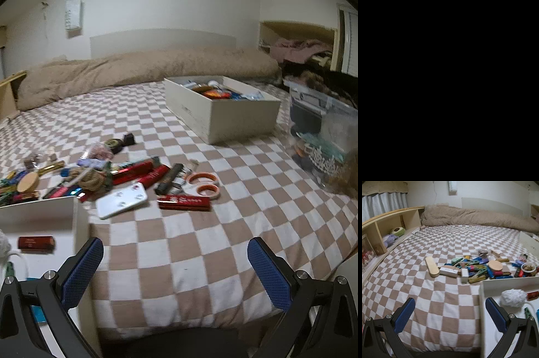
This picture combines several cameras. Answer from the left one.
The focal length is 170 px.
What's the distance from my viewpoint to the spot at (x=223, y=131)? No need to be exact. 399 millimetres.
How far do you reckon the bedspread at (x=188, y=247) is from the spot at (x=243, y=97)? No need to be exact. 466 millimetres.
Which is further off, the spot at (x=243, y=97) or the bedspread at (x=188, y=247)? The spot at (x=243, y=97).
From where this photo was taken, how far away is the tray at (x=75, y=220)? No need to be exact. 169 millimetres.
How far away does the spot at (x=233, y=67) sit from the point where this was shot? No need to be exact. 887 millimetres.
